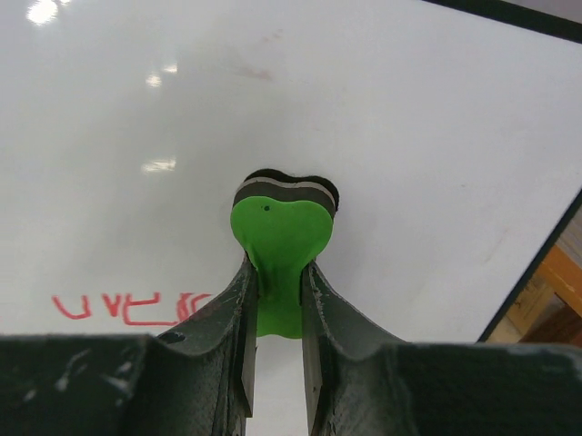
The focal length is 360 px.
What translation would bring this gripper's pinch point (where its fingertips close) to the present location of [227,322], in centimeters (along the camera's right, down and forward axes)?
(-1.2, 0.4, -6.3)

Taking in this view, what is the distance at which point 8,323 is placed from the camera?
164mm

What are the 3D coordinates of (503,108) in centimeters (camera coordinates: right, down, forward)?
(8.4, -4.4, 13.9)

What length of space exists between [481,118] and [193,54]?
11.1cm

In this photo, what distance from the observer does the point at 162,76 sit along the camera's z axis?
0.397ft

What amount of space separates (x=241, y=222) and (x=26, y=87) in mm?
85

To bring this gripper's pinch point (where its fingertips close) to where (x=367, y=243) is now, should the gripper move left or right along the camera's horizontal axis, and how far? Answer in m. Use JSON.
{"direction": "right", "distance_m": 0.039}

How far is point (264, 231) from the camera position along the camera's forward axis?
0.418ft

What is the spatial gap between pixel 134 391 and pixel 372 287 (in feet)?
0.506

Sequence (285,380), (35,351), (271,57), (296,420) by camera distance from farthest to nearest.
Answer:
(296,420) > (285,380) > (271,57) > (35,351)

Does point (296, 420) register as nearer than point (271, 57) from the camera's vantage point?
No

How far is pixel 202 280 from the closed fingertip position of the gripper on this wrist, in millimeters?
40

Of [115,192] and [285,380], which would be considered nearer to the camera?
[115,192]

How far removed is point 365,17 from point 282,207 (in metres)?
0.070

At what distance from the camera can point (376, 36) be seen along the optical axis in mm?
122

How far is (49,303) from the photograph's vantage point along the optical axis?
0.528ft

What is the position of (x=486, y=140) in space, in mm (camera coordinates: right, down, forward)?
(80, -33, 144)

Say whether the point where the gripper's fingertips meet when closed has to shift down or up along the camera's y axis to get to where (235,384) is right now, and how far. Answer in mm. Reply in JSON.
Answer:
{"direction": "down", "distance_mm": 21}

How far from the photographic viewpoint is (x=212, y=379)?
0.060m

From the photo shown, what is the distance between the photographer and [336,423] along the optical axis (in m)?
0.068

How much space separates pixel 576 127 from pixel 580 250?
14.8cm

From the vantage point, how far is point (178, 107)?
127 millimetres

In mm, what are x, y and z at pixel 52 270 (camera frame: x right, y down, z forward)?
(-103, 21, 152)

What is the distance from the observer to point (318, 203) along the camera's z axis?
0.405 ft

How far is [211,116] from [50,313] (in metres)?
0.121

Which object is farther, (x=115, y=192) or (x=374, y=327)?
(x=115, y=192)

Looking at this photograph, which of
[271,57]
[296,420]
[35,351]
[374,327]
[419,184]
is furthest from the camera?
[296,420]
